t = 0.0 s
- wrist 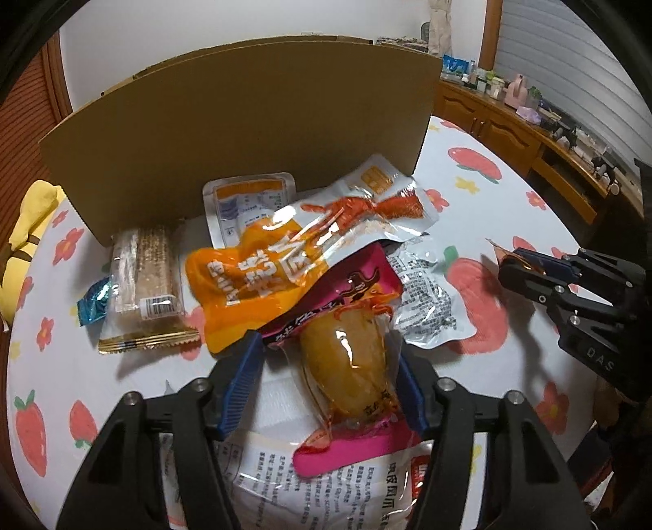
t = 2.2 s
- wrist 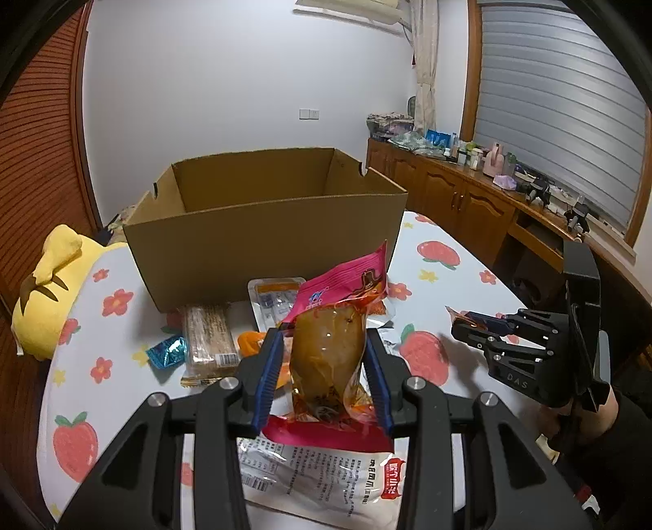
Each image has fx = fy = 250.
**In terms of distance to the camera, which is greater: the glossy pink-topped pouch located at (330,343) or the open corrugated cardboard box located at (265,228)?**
open corrugated cardboard box

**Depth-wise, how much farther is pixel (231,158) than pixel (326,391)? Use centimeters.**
28.4

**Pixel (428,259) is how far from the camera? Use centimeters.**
37.8

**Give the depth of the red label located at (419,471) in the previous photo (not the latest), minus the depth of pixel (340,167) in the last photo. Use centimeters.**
-32.6

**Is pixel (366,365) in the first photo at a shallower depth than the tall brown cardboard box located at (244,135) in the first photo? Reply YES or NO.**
YES.

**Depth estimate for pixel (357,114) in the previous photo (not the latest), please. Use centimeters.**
15.2

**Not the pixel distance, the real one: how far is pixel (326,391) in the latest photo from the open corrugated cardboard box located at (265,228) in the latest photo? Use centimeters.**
17.2

